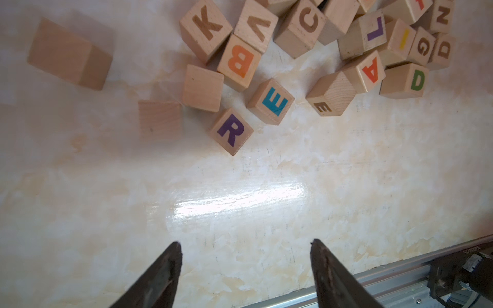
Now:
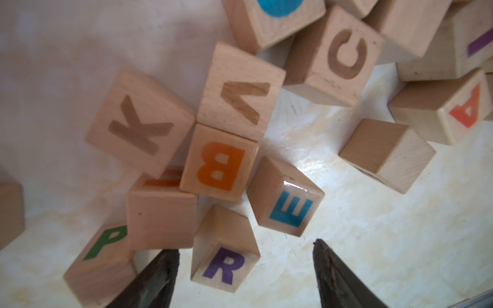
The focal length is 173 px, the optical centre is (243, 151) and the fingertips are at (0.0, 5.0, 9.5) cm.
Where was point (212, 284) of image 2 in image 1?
[221, 142]
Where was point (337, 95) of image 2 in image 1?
[302, 39]
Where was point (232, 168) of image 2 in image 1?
[246, 63]
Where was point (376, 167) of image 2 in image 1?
[323, 92]
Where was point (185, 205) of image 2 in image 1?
[218, 79]
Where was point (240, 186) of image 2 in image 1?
[249, 77]
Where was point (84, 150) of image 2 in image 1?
[157, 46]
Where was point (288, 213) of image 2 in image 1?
[273, 103]
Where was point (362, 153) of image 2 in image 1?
[318, 90]
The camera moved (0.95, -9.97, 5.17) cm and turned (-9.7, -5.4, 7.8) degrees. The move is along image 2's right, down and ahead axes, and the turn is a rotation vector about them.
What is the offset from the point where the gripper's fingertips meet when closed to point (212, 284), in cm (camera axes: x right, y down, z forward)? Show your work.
Same point in image 1: (221, 142)
Lens distortion: small
Corrected for the turn = (221, 142) rotated by (9.7, 5.4, -7.8) degrees = (234, 114)
Shift in y = 114 − 284 = -170 px
Pixels from centre = 114 − 151 = -37 px
Depth = (focal length × move down − pixels from centre × move ahead) / shift = (173 × (-9.97) − (-37) × 5.17) / (-170) = (-1724.81 − (-191.29)) / (-170) = -1533.52 / (-170) = 9.0 cm
Right of the camera ≈ -1.6 cm
Down from the camera ≈ 6.5 cm
From the fingertips = (right, down, depth) − fingertips = (-1.6, 6.5, 9.0) − (0.0, 5.0, 9.5) = (-1.6, 1.5, -0.5) cm
Is that point where the fingertips would close? maybe
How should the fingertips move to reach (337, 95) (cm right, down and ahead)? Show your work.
Same point in image 1: (302, 39)
Lens distortion: small, but non-square pixels can throw off triangulation
Depth ≈ 7.6 cm
Right of the camera ≈ 4.1 cm
Down from the camera ≈ -2.3 cm
From the fingertips = (right, down, depth) − fingertips = (4.1, -2.3, 7.6) − (0.0, 5.0, 9.5) = (4.1, -7.3, -1.9) cm
Is that point where the fingertips would close? no
